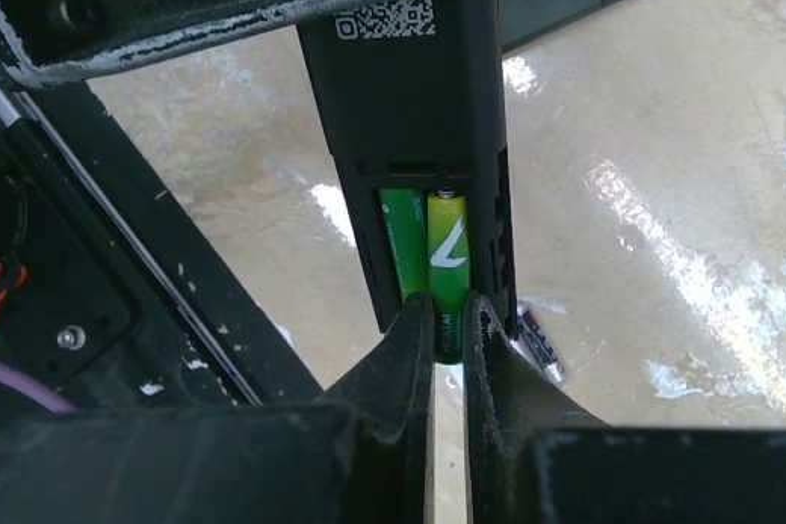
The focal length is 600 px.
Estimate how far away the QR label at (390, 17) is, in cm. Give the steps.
Actual size ≈ 1.9 cm
Edge pixels: (335, 22), (435, 14)
Apparent size = √((435 − 335)² + (22 − 14)²) = 100 px
Distance = focal length × actual size / apparent size = 600 × 1.9 / 100 = 11.4 cm
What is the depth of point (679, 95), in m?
0.286
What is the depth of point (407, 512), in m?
0.055
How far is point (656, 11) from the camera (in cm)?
28.6
